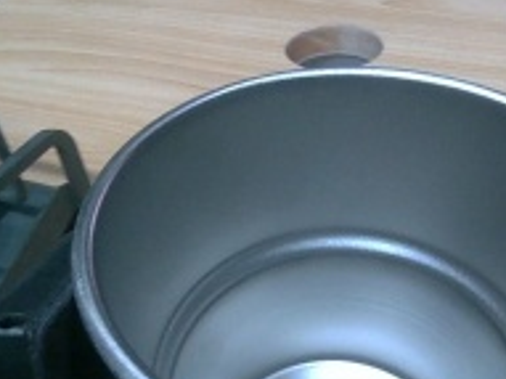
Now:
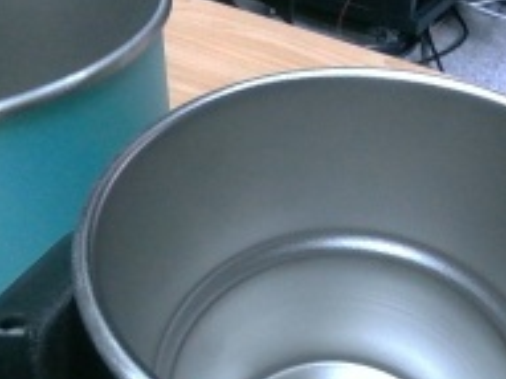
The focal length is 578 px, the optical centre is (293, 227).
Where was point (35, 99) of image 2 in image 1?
out of view
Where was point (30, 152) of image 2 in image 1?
out of view
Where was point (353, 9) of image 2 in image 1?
hidden
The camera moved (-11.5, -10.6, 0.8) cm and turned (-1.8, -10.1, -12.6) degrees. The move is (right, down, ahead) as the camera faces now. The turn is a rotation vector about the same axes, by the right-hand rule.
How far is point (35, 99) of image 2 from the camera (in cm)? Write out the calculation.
Same point in image 1: out of view, so can't triangulate
Depth ≈ 10.1 cm
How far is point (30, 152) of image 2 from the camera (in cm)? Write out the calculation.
Same point in image 1: out of view, so can't triangulate
Depth ≈ 10.9 cm
